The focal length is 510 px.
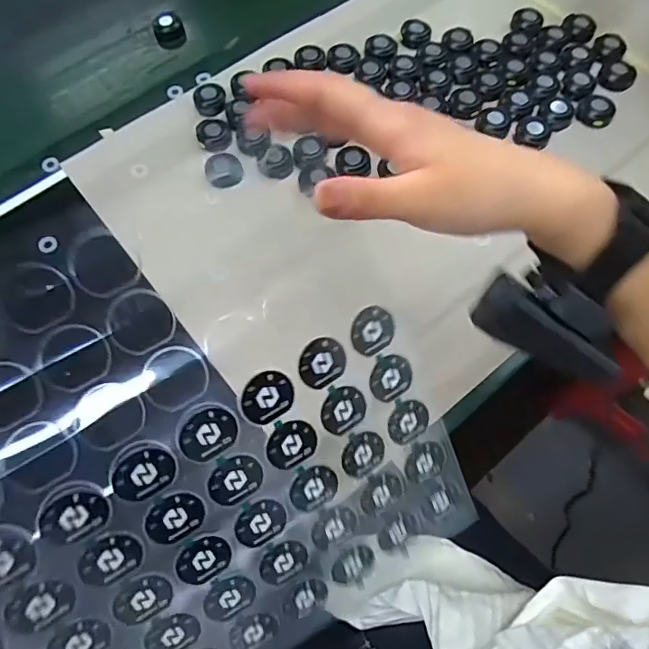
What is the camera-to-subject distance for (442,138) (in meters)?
0.21

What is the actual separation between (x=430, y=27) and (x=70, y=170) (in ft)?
1.18

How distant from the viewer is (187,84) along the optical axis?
0.48 metres

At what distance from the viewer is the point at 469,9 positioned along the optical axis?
0.50 m

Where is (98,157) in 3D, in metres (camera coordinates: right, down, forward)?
(-0.197, -0.146, 0.447)

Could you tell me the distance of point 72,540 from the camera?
0.655 ft

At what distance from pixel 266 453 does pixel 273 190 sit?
27.0cm

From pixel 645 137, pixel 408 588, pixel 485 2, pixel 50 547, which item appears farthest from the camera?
pixel 485 2

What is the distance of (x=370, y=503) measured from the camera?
260mm

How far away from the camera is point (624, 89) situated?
0.47 meters

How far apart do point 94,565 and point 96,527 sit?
0.02 m

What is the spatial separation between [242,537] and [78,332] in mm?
116

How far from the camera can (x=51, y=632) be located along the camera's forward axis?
0.21 metres

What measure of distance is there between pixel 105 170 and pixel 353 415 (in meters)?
0.33

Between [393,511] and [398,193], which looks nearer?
[398,193]

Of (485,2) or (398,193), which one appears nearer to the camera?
(398,193)

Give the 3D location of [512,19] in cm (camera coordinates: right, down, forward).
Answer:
(18.2, -29.5, 49.6)

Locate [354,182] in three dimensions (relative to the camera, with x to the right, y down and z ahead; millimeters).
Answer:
(12, -56, 204)

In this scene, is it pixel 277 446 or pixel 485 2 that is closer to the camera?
pixel 277 446

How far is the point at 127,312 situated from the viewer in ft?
0.70

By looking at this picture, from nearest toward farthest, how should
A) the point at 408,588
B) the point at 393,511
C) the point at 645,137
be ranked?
the point at 393,511 → the point at 408,588 → the point at 645,137

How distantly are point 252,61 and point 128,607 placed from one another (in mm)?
450

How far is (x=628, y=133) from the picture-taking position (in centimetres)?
45.9
